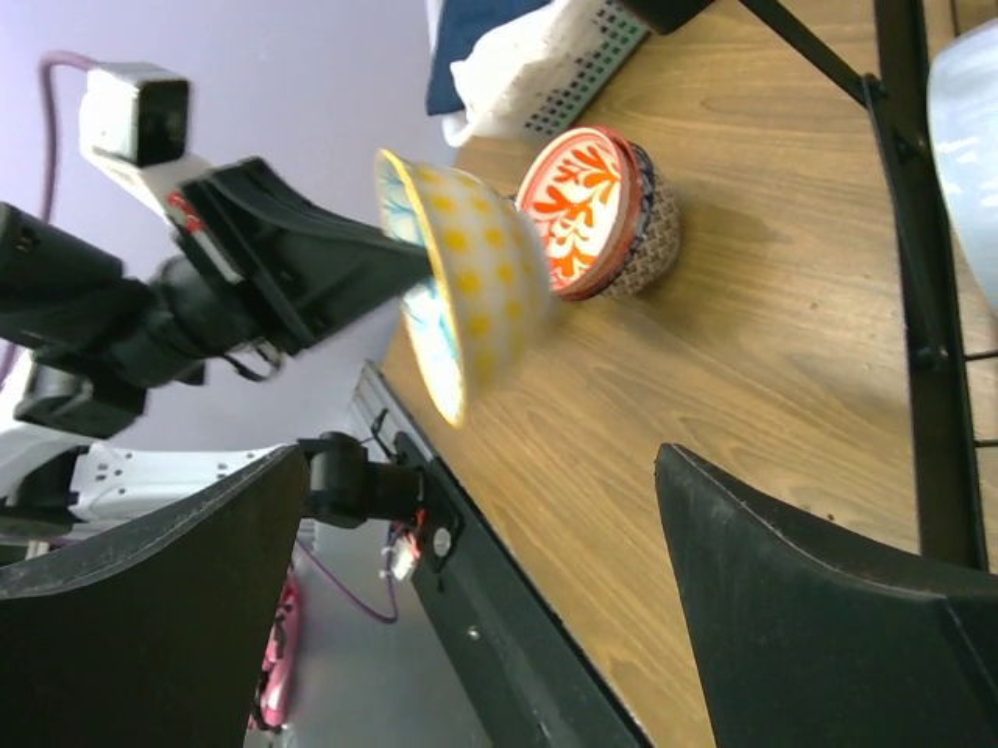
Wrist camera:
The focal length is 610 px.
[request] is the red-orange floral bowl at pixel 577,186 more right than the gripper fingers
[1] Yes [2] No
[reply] 1
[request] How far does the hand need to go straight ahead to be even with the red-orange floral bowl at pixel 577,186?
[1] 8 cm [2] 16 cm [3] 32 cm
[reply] 3
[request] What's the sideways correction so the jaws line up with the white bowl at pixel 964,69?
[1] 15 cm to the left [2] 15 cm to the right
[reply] 2
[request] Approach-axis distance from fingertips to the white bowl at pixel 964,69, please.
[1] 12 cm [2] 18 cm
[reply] 1
